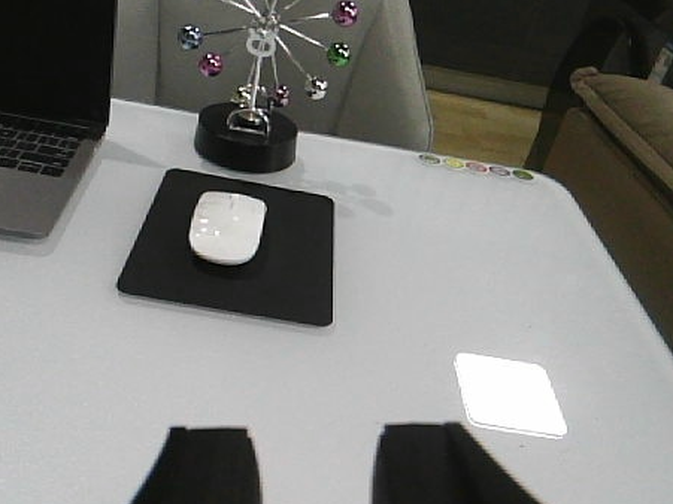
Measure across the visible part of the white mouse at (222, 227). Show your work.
Physical size ≈ 5.7 cm
Endpoints: (191, 220), (259, 235)
Apparent size = √((259 - 191)² + (235 - 220)²) = 70 px
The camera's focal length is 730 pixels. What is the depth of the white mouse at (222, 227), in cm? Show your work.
Depth = focal length · physical size / apparent size = 730 · 5.7 / 70 = 59.4 cm
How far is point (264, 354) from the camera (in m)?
0.516
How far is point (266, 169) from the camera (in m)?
0.743
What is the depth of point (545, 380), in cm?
55.1
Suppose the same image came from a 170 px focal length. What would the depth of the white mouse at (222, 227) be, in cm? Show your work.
Depth = focal length · physical size / apparent size = 170 · 5.7 / 70 = 13.8 cm
